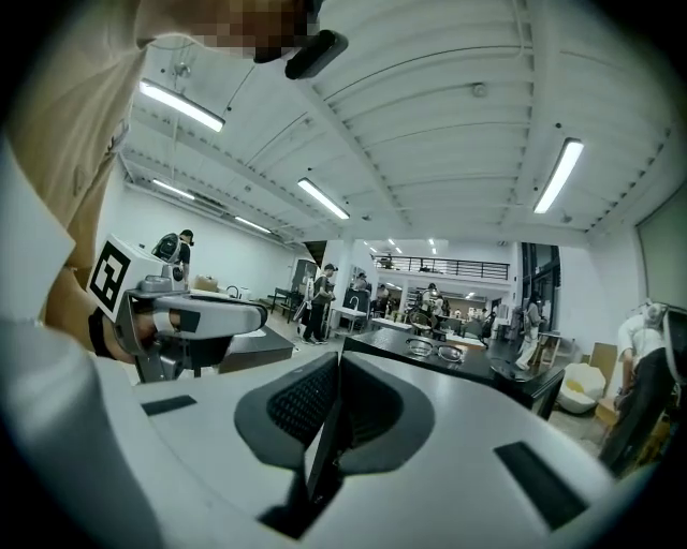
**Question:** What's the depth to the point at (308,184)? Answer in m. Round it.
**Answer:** 2.1 m

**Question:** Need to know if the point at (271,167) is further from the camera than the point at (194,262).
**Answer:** no

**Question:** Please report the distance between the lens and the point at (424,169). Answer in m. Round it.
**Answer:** 1.7 m

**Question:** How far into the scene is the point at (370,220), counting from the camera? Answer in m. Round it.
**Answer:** 2.8 m

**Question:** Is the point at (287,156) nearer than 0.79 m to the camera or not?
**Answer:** no

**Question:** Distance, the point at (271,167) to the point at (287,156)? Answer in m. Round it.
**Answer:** 0.5 m

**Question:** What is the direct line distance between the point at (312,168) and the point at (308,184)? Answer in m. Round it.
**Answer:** 0.3 m

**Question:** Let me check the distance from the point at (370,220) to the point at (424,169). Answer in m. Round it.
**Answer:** 1.3 m

